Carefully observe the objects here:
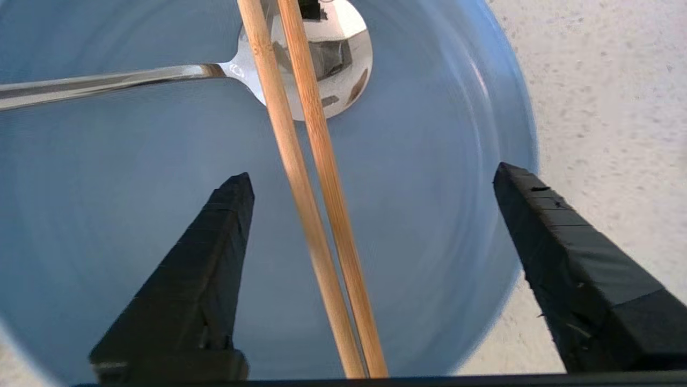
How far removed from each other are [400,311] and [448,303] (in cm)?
2.2

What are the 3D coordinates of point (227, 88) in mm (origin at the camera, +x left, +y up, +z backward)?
(44, 42, -134)

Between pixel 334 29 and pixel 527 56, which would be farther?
pixel 527 56

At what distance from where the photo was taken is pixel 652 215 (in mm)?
198

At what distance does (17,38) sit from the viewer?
0.349 ft

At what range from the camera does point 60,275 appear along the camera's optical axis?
0.11 m

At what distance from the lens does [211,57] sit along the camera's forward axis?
13.2cm

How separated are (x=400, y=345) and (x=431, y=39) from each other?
13.2 centimetres

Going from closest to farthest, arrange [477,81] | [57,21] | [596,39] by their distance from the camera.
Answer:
[57,21], [477,81], [596,39]

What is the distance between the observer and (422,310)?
0.15 m

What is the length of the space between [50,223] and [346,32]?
0.12 meters

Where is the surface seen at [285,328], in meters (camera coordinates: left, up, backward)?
(0.022, -0.052, -0.139)

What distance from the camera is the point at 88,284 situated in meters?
0.12

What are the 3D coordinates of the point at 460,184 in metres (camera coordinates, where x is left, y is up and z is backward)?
(-0.053, 0.006, -0.154)

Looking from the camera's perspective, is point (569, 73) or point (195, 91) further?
point (569, 73)

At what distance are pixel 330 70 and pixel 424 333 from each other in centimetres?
11.5

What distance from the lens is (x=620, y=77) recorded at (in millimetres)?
190

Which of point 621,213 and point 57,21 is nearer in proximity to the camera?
point 57,21

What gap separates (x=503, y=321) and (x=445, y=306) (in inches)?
1.62

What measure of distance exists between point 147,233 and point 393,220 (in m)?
0.10

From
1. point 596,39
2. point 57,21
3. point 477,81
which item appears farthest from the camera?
point 596,39

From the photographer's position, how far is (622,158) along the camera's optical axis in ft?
0.63

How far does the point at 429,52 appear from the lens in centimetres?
15.0
